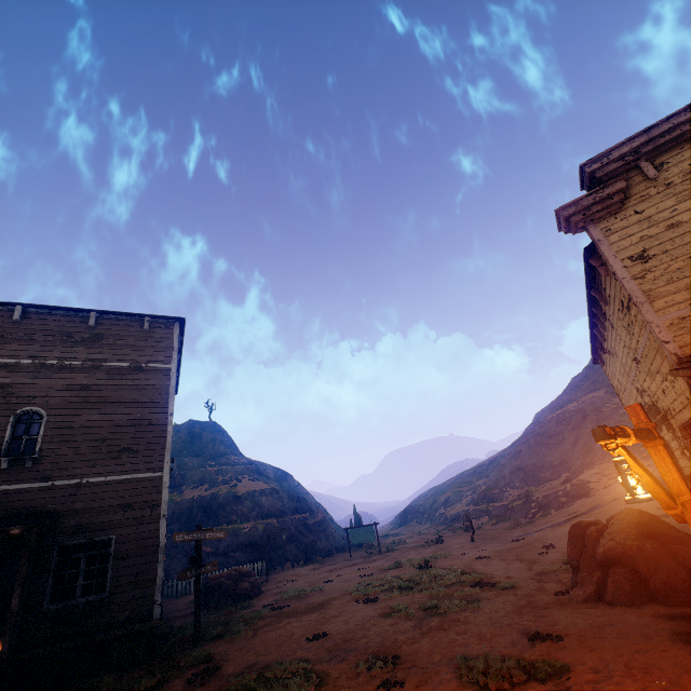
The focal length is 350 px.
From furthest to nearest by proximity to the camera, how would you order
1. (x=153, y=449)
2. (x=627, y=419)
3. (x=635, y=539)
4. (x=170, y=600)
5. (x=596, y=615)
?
(x=627, y=419)
(x=170, y=600)
(x=153, y=449)
(x=635, y=539)
(x=596, y=615)

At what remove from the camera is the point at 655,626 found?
6480mm

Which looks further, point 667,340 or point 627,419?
point 627,419

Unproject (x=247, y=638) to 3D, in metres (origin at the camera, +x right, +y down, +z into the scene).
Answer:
(-2.85, 8.56, 10.09)

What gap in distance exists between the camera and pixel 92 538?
10.1 m

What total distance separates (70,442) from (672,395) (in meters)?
16.2

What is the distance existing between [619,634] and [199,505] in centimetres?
3348

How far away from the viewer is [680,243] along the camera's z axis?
667 cm

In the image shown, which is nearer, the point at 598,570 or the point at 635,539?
the point at 635,539

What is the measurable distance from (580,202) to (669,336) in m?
3.37

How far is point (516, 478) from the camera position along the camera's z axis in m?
40.1

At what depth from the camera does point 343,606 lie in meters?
12.3

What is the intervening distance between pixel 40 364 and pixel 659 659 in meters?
17.0

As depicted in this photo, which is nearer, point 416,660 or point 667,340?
point 667,340

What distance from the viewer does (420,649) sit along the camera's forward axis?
293 inches

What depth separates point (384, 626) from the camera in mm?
9406

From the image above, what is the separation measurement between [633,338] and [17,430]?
57.3 feet

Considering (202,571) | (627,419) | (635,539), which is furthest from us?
(627,419)

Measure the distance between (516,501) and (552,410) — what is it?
25.0 metres

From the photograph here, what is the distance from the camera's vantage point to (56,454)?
10.7 metres

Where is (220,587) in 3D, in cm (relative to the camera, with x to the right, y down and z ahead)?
(-603, 1173, 1672)

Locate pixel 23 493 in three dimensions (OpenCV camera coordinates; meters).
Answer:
(-9.30, 4.28, 9.97)

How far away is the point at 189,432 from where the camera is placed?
2136 inches
